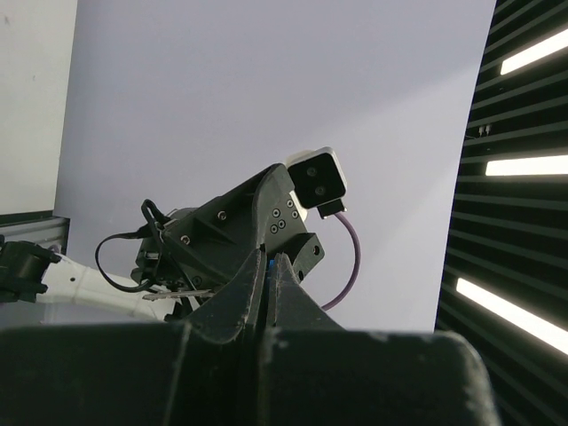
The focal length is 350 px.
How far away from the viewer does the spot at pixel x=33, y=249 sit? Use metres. 0.502
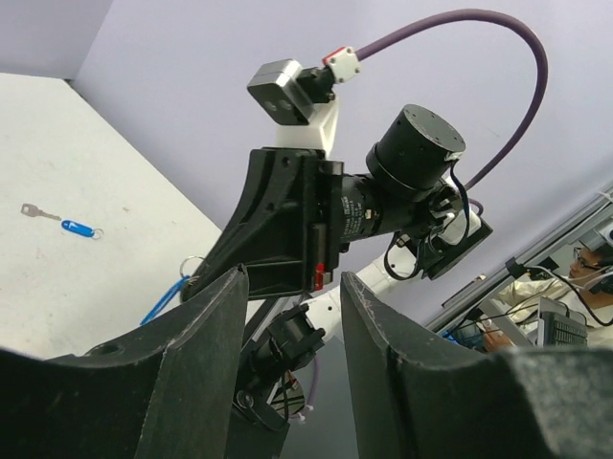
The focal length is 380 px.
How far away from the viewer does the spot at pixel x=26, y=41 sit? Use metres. 0.757
